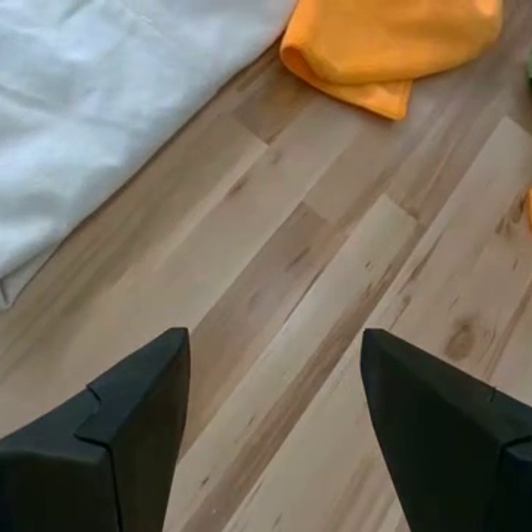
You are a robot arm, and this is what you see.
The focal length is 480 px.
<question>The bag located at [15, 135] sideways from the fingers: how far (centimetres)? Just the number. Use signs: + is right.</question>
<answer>-14.5</answer>
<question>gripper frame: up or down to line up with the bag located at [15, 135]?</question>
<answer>up</answer>
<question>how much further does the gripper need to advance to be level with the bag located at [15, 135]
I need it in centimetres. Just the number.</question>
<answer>19.9</answer>
